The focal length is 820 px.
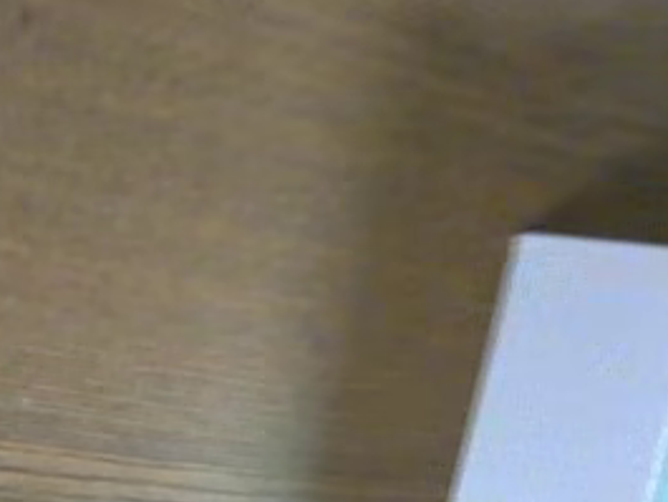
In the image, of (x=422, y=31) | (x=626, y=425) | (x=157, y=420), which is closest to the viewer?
(x=626, y=425)

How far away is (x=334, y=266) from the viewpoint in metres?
0.289

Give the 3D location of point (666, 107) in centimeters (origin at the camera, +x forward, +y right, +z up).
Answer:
(32.7, 11.8, 5.1)

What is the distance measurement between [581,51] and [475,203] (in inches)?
2.57

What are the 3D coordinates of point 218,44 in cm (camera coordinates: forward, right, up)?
(27.0, -3.8, 6.7)

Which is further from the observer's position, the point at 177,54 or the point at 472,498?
the point at 472,498

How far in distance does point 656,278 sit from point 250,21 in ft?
0.476

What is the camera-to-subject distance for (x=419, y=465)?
0.305 meters

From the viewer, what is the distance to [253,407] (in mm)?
282

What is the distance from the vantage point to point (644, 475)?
0.236 meters

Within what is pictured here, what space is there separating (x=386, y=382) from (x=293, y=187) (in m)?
0.077

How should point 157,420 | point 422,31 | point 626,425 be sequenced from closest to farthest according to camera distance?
point 626,425 → point 157,420 → point 422,31

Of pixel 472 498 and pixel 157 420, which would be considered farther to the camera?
pixel 472 498

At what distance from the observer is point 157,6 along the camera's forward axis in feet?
0.860

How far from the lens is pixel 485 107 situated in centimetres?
30.3

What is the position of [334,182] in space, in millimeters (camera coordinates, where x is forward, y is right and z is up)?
(286, -1, 23)

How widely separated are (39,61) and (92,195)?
45mm

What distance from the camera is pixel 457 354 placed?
307 mm

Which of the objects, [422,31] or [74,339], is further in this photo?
[422,31]

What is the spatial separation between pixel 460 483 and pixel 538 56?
0.155 m

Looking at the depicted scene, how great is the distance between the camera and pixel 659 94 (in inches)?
12.82

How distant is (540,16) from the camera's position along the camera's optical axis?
0.308 m
